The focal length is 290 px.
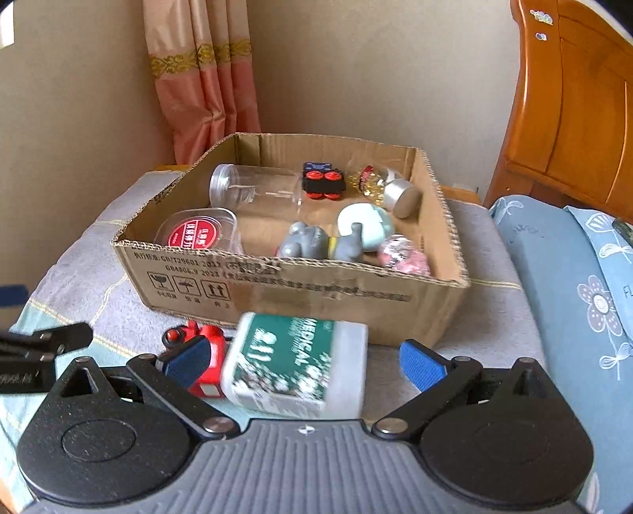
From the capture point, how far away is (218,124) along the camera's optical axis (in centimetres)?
61.5

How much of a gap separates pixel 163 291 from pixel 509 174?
777 millimetres

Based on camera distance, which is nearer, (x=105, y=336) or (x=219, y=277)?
(x=219, y=277)

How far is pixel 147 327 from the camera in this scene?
0.756 feet

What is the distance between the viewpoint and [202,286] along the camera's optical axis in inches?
7.87

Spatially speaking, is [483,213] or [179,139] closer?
[483,213]

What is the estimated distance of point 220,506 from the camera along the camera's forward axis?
3.4cm

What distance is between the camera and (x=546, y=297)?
38.0 cm

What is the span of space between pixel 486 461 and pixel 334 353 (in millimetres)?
134

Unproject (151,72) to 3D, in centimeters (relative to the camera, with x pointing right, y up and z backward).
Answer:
(-38.9, 49.8, -53.7)

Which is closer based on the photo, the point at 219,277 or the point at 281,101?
the point at 219,277

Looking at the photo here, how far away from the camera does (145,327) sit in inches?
9.07

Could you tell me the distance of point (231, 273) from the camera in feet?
0.606

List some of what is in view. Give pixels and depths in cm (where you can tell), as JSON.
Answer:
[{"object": "cardboard box", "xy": [301, 293], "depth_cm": 18.5}, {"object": "clear jar", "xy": [257, 188]}, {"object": "red-lidded tub", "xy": [198, 231], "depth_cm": 23.2}, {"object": "wooden headboard", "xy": [574, 111]}]

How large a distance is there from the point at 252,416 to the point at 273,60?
0.932 metres

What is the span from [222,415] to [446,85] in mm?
914

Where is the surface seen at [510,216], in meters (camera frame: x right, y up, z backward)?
(0.472, 0.125, -0.554)

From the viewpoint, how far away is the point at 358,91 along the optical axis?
29.39 inches
